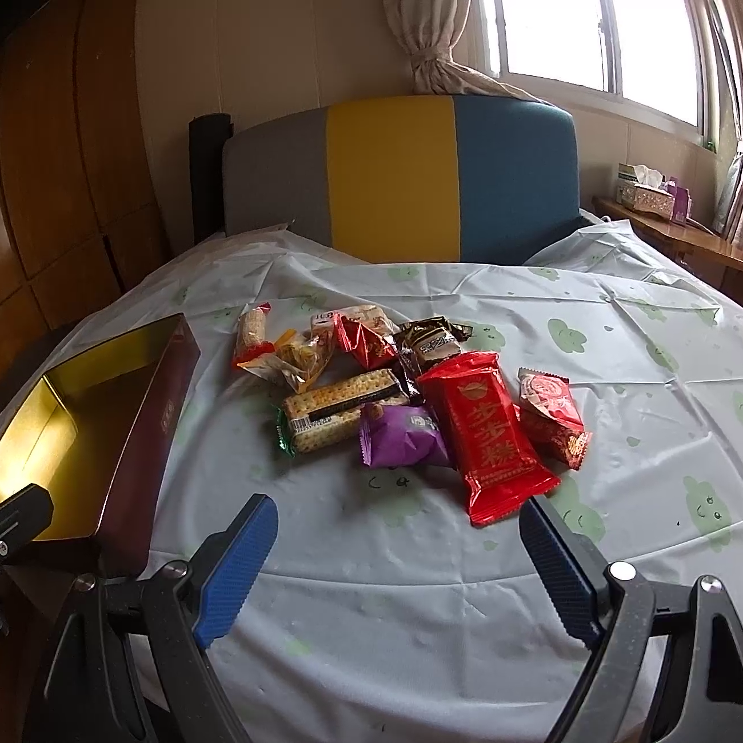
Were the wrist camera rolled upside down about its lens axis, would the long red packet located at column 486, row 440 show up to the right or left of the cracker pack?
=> Left
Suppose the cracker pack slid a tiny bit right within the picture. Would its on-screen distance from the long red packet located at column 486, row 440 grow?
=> No
